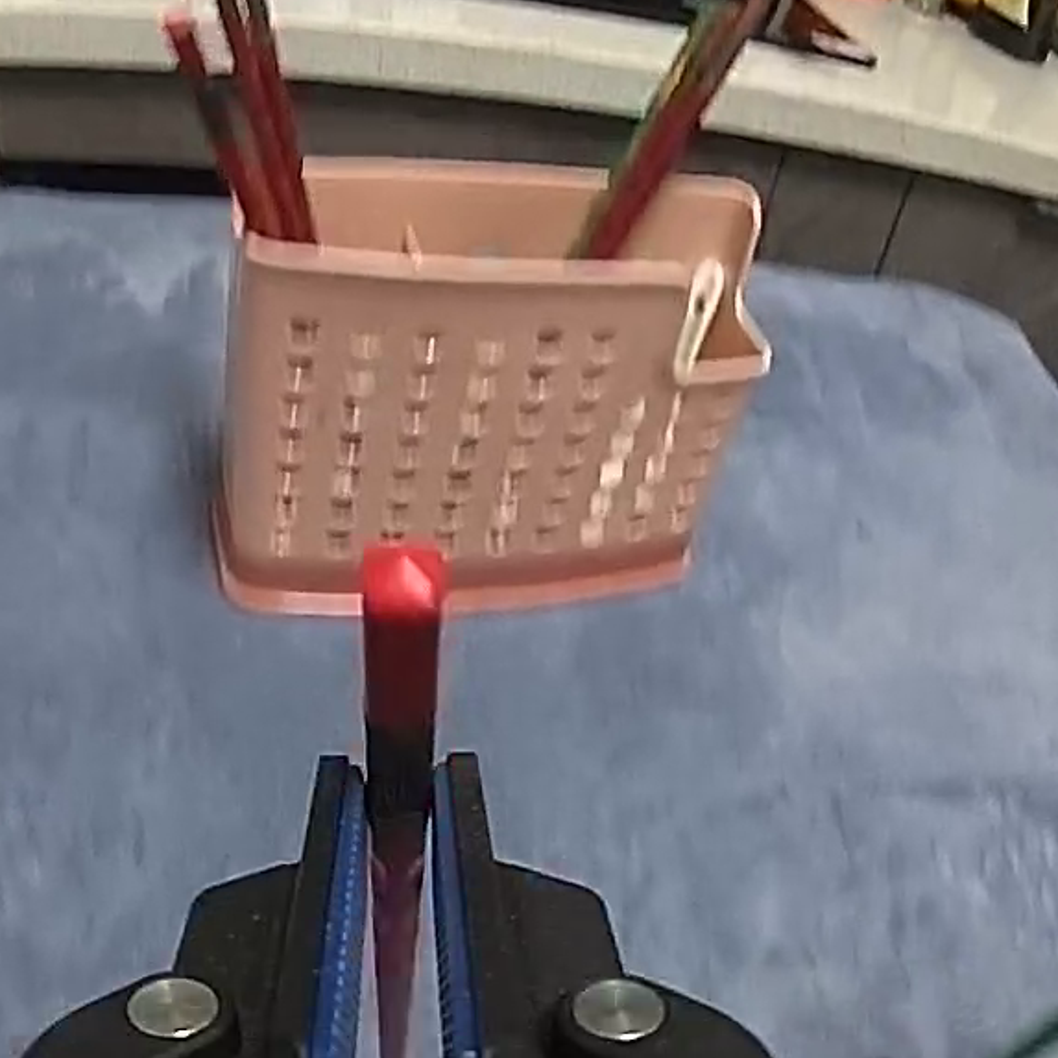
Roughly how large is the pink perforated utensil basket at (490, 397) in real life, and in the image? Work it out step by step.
Actual size ≈ 16.0 cm
Edges: (484, 608), (505, 167)
Size in the image = √((505 - 484)² + (608 - 167)²) = 441 px
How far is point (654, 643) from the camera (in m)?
0.419
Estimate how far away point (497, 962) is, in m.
0.085
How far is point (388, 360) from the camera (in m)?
0.340
